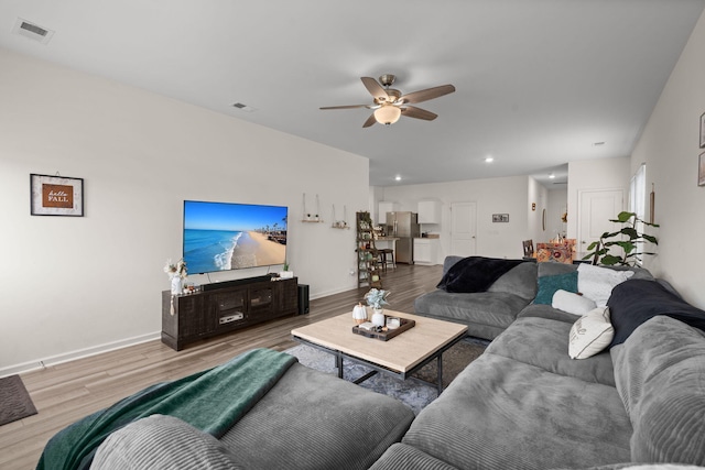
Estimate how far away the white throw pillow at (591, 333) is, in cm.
193.7
